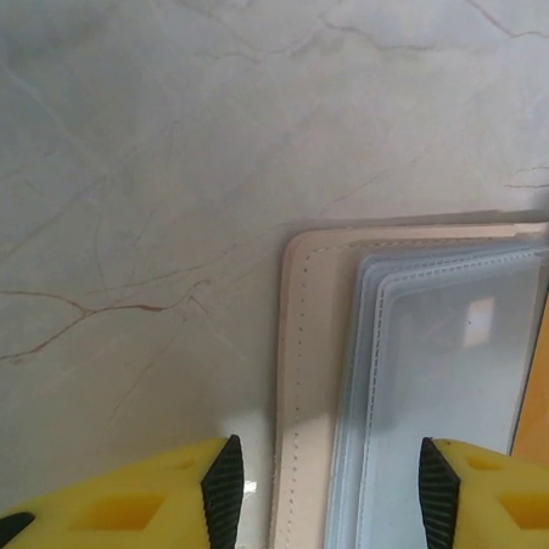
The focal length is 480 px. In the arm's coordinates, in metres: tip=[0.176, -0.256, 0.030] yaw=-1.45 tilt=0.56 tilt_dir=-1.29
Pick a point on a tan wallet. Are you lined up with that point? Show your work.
Tan wallet: at (323, 259)
Spot straight below the gripper: (297, 424)
Gap right in the image ≈ 0.007 m
Gap up in the image ≈ 0.036 m
Image right, in the arm's axes = (cos(yaw), sin(yaw)) = (cos(-1.45), sin(-1.45)) = (0.121, -0.993)
Image up, in the arm's axes = (-sin(yaw), cos(yaw)) = (0.993, 0.121)
Move = gap right × image right + gap up × image up = 0.007 × (0.121, -0.993) + 0.036 × (0.993, 0.121) = (0.037, -0.003) m
New position = tip + move = (0.176, -0.256) + (0.037, -0.003) = (0.213, -0.259) m
Distance to move = √(0.037² + (-0.003)²) = 0.037 m
Lined up (within 0.02 m)? 0.037 ≥ 0.02, so no
